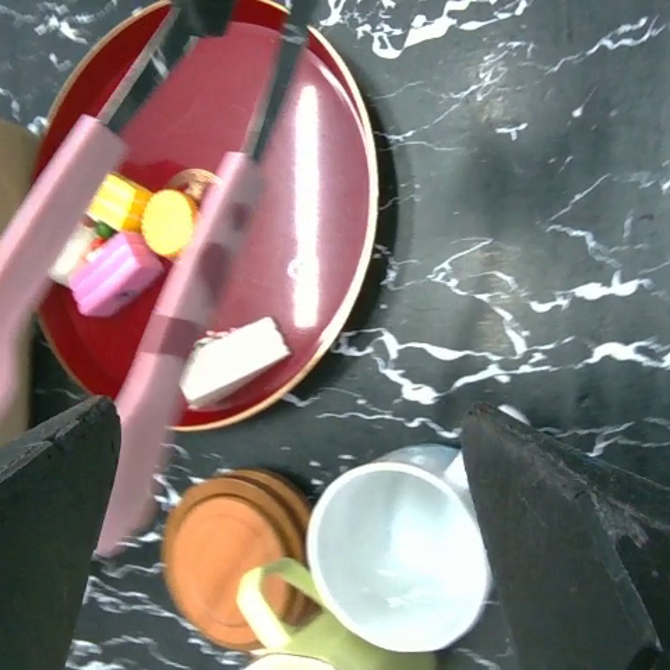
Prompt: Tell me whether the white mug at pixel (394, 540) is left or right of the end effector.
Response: right

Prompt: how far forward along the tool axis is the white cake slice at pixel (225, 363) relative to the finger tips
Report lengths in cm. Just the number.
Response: 15.5

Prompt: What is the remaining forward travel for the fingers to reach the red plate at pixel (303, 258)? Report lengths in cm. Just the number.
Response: 21.3

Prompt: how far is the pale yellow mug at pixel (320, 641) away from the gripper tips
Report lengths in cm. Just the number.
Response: 18.7

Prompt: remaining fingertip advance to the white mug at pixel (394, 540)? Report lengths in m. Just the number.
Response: 0.027

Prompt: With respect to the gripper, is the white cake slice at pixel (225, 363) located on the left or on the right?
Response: left

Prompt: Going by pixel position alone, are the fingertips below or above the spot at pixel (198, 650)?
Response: above

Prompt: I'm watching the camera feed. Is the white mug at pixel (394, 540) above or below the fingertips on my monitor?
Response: below

